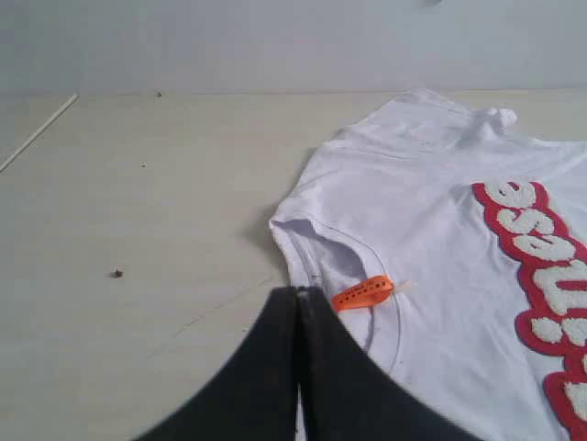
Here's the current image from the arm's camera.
Depth to the bare table at pixel <138, 203>, please. [centimeters] Roughly is fine. Just the number. Answer "absent" if you can't see it.
43
Tell me the distance from the viewpoint to the tag. [centimeters] Roughly is fine. Just the number. Answer "absent" if you can't see it.
33
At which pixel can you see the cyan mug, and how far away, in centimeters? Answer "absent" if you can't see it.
absent
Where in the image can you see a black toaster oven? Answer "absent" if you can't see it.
absent
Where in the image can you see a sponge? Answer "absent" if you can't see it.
absent
